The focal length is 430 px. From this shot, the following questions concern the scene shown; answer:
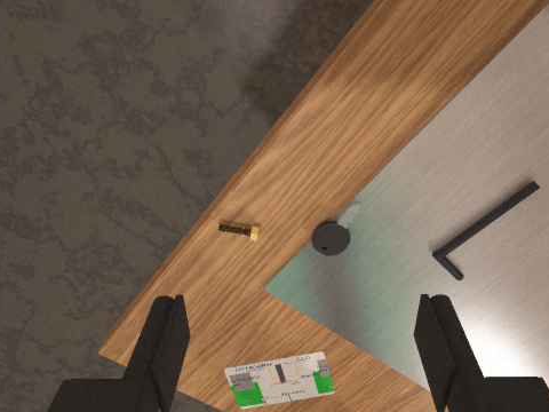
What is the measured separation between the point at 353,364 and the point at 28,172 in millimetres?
1132

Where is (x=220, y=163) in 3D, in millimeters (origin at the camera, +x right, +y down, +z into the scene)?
(-145, -115, 1175)

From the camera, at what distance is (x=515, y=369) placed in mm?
359

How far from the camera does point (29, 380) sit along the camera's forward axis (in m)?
1.60

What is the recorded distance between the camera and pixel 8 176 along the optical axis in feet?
3.97

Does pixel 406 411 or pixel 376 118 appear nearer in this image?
pixel 376 118

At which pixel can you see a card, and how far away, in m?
[280, 380], 0.371 m

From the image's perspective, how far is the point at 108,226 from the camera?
1279 mm

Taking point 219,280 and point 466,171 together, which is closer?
point 466,171

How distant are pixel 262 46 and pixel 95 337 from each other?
110.2 cm

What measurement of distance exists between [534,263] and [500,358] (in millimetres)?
98

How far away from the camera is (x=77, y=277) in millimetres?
1372

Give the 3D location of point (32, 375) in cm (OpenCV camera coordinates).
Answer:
(-85.6, 60.3, 159.0)

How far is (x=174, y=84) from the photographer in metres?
1.08

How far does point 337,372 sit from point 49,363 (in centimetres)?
151.0

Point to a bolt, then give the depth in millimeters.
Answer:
(240, 231), 292 millimeters

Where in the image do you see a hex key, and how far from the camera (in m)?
(479, 227), 0.285 m

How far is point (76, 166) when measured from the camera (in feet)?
3.90

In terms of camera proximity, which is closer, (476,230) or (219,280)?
(476,230)

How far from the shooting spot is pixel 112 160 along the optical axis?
117.9 centimetres
